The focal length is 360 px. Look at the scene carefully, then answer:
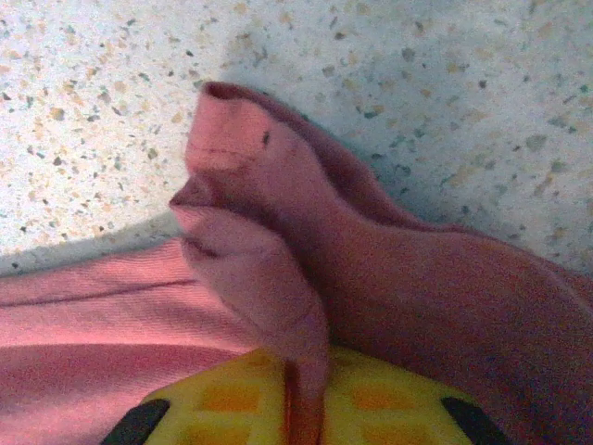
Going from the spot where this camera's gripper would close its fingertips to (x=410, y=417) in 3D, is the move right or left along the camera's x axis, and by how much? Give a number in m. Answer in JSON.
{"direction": "right", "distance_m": 0.017}

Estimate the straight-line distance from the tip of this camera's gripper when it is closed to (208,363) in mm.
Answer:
29

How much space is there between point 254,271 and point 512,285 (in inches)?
2.18

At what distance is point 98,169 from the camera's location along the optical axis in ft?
0.323

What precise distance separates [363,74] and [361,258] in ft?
0.130

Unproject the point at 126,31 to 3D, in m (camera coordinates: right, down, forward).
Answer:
(-0.041, -0.046, 0.085)

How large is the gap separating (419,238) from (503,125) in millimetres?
28

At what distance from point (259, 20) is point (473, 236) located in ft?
0.213

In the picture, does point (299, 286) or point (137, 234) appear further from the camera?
point (137, 234)

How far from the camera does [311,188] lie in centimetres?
8.1

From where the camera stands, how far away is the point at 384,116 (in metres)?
0.078

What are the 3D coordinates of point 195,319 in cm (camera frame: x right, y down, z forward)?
(-2.8, 2.6, 9.9)

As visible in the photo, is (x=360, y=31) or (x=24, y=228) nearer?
(x=360, y=31)

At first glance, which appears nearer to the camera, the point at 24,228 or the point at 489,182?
the point at 489,182

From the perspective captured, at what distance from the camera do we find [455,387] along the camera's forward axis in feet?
0.283

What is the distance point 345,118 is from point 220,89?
0.029 metres

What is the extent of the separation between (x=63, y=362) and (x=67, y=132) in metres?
0.073

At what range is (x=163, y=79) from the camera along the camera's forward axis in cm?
8.7

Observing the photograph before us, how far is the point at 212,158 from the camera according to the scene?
88mm

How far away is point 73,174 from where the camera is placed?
0.331 feet

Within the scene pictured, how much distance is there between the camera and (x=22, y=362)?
11.9 centimetres

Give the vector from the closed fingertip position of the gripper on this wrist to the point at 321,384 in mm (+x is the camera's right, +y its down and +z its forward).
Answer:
(4, -2, -19)

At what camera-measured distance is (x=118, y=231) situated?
0.337 ft

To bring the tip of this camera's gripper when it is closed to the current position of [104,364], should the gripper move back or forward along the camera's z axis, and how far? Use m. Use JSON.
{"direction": "forward", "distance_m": 0.019}

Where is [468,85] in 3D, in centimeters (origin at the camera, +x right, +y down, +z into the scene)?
(3.4, -2.8, 7.3)
